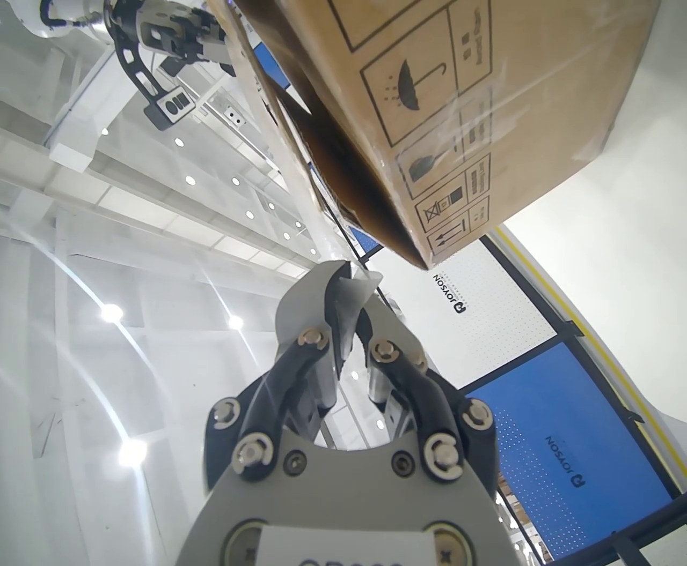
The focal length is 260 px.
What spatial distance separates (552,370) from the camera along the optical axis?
1.885 meters

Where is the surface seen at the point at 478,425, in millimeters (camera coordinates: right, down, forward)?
(35, 39, 69)

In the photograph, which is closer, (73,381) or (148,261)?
(73,381)

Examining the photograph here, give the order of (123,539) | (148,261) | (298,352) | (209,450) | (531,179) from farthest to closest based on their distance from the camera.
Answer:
1. (148,261)
2. (123,539)
3. (531,179)
4. (298,352)
5. (209,450)

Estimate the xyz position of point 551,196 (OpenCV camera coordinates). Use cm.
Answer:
(22.5, -9.8, 27.9)

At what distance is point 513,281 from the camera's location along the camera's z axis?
2.067 m

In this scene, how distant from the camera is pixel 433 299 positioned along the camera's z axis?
89.40 inches

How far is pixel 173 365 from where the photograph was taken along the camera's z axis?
407.0cm

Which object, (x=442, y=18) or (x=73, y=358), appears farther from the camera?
(x=73, y=358)

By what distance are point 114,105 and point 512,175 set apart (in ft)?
18.967

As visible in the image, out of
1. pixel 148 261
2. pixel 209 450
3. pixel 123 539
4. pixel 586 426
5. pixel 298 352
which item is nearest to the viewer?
pixel 209 450

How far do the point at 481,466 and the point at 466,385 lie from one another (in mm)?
2365

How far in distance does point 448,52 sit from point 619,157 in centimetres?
19.0

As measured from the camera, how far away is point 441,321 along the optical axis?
7.286ft

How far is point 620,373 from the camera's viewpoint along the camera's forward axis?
5.113 ft

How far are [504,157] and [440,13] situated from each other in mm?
92

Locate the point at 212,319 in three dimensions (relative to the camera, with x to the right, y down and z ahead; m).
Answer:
(-2.737, 0.716, 4.987)

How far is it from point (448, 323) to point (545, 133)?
7.295ft

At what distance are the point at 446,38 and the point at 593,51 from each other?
0.084 m

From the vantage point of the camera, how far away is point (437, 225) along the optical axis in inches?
6.85

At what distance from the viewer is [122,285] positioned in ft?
13.027

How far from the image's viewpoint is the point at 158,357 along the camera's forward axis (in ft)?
12.940

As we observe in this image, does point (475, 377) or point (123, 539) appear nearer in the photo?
point (475, 377)
